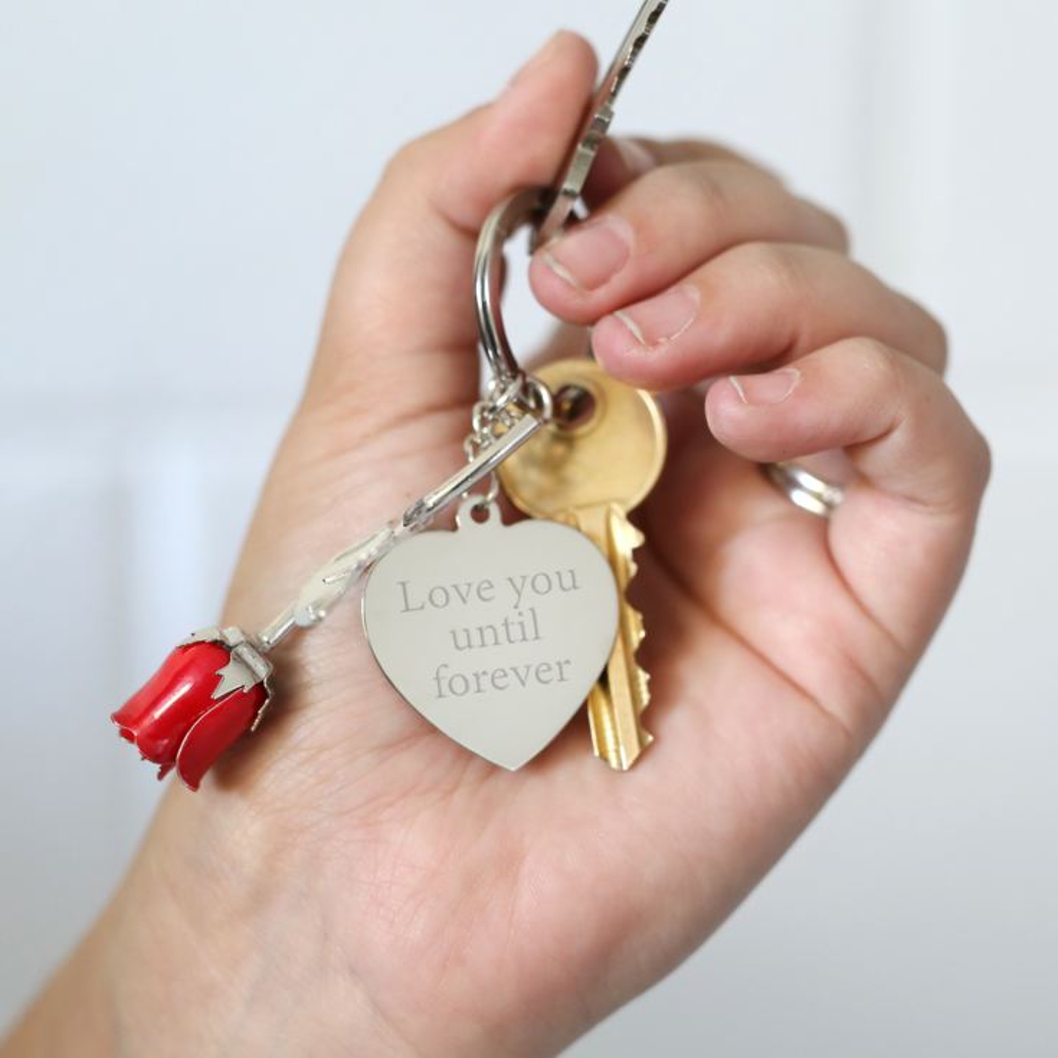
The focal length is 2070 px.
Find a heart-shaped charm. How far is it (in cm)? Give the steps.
Position in the image: (493, 629)
Endpoints: (372, 572), (596, 678)
Size in pixels = sqrt((596 - 372)^2 + (678 - 572)^2) = 248 px
Actual size: about 3.1 cm
Distance = focal length * actual size / size in pixels = 2070 * 3.1 / 248 = 25.9 cm
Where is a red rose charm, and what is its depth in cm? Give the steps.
Position in the image: (197, 703)
Endpoints: (144, 759), (252, 645)
Size in pixels = sqrt((252 - 144)^2 + (759 - 645)^2) = 157 px
Actual size: about 1.9 cm
Distance = focal length * actual size / size in pixels = 2070 * 1.9 / 157 = 25.1 cm
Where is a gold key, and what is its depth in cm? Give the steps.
Position in the image: (598, 504)
Endpoints: (580, 360), (626, 766)
Size in pixels = sqrt((626 - 580)^2 + (766 - 360)^2) = 409 px
Actual size: about 5.4 cm
Distance = focal length * actual size / size in pixels = 2070 * 5.4 / 409 = 27.3 cm
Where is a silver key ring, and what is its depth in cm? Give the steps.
Position in the image: (494, 281)
Endpoints: (491, 385), (513, 195)
Size in pixels = sqrt((513 - 491)^2 + (385 - 195)^2) = 191 px
Actual size: about 2.4 cm
Distance = focal length * actual size / size in pixels = 2070 * 2.4 / 191 = 26.0 cm
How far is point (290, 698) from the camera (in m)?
0.266
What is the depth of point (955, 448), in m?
0.267
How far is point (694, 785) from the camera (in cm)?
26.7
